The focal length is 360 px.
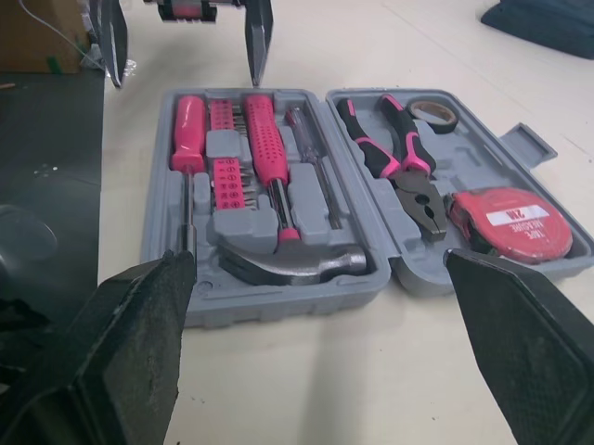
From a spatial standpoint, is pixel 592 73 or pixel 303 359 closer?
pixel 303 359

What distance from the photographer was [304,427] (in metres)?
0.146

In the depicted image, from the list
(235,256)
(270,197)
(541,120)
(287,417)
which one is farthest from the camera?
(541,120)

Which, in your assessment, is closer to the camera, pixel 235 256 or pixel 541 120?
pixel 235 256

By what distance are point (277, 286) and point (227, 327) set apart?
30 millimetres

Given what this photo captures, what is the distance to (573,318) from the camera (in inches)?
2.41

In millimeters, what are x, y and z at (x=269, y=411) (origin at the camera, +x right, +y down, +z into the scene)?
(-11, 78, 149)

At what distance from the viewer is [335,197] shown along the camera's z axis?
0.727 ft

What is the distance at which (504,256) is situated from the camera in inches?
7.95

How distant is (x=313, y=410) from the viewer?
0.151 metres

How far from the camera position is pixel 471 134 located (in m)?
0.294

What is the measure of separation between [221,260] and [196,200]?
0.042m

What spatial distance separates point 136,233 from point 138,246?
1.1 cm

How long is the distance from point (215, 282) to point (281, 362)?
52 millimetres

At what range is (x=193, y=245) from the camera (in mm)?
191

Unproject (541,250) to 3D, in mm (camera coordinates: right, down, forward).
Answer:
(137, 16, 199)

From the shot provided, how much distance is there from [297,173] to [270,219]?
4.4 centimetres

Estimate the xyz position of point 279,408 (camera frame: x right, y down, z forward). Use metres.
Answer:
(-0.007, 0.077, 0.150)

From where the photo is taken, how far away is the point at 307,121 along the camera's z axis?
28.2 cm

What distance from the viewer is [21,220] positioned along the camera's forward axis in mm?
346

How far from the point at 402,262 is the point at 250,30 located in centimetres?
19.0

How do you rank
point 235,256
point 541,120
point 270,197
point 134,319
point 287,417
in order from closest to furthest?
point 134,319
point 287,417
point 235,256
point 270,197
point 541,120

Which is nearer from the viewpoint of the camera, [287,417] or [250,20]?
[287,417]
